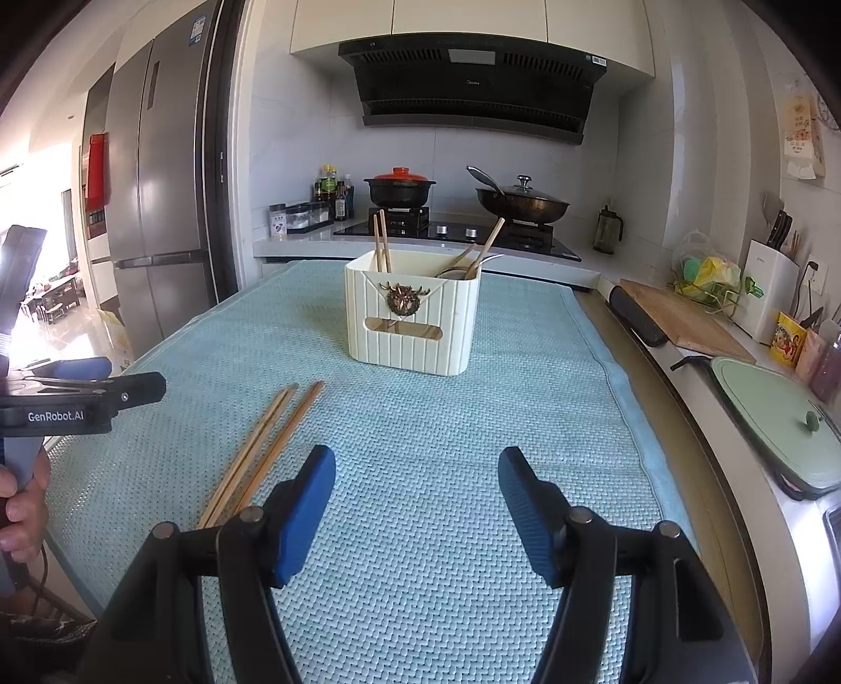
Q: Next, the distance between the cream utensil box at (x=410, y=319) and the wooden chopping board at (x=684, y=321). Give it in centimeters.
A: Around 48.8cm.
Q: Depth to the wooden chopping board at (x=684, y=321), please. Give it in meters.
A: It's about 0.423m away.
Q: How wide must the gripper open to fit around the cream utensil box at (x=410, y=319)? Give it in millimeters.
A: roughly 156mm
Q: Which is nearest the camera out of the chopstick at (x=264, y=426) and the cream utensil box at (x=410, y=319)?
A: That would be the chopstick.
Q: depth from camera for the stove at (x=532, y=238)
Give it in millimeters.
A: Approximately 924mm.
